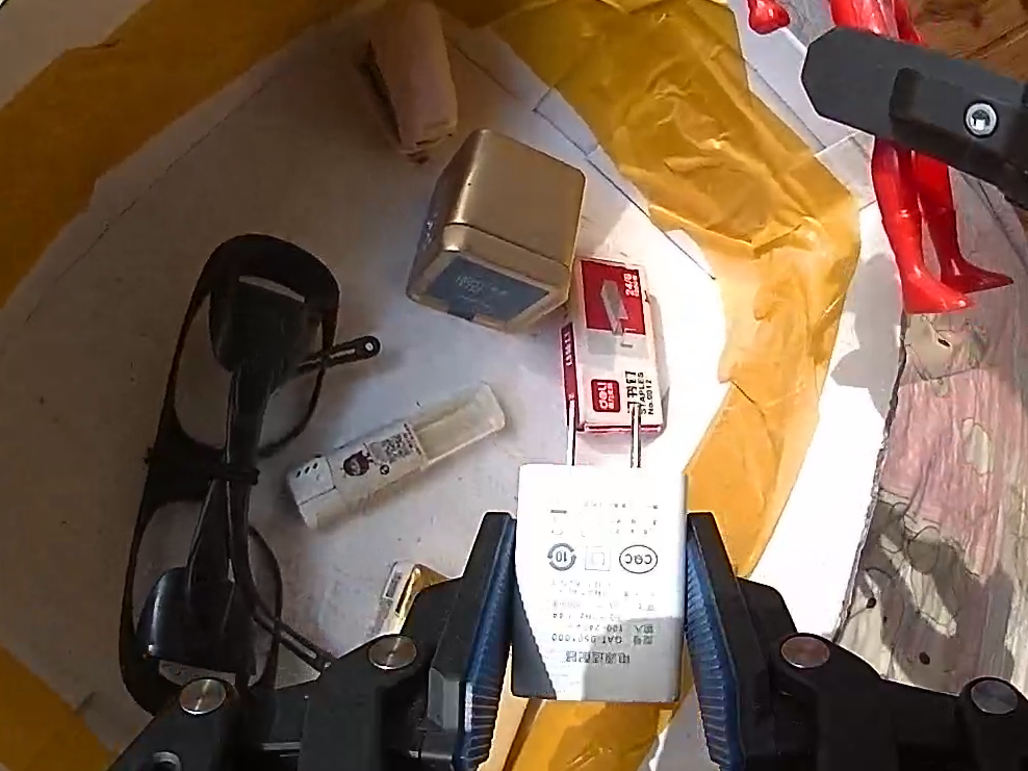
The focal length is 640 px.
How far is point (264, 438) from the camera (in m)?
0.185
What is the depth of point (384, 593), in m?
0.194
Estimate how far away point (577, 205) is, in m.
0.221
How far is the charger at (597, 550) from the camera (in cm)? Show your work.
Real size: about 2.9 cm
Endpoints: (516, 549), (684, 553)
Apparent size = sqrt((684 - 516)^2 + (553 - 549)^2) = 168 px
Depth = focal length * real size / apparent size = 640 * 2.9 / 168 = 11.0 cm
